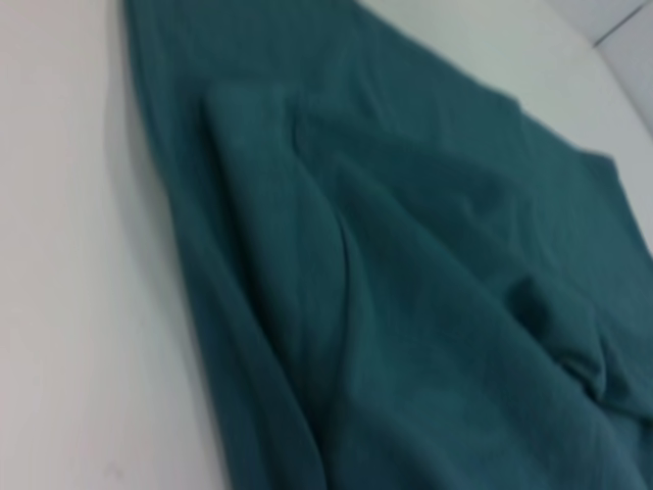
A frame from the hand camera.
The picture puts the surface at <626, 290> at a depth of 48 cm.
From where the picture was taken, the surface at <307, 460> is about 20 cm away.
Comparing how far the surface at <575, 410> and the surface at <157, 359> are from the camera, the nearer is the surface at <157, 359>.
Compared with the surface at <135, 97>, the surface at <355, 81> is farther from the lens by 13 cm.
The direct distance between the surface at <157, 359> and the surface at <135, 97> works out to 11 cm.
The surface at <307, 460> lies at a distance from the surface at <626, 290> of about 37 cm.
The range from the camera to the surface at <186, 170> is 24 cm.
